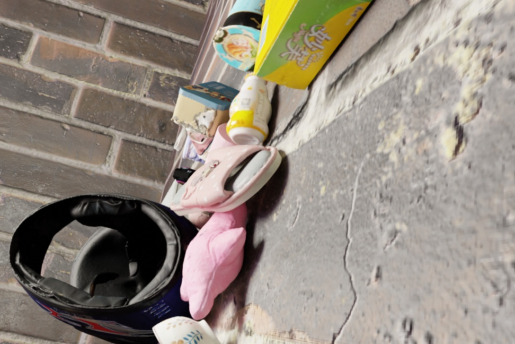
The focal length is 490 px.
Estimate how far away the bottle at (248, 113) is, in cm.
72.1
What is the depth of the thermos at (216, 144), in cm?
84.1
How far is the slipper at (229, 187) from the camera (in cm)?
69.0
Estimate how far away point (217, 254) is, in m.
0.643
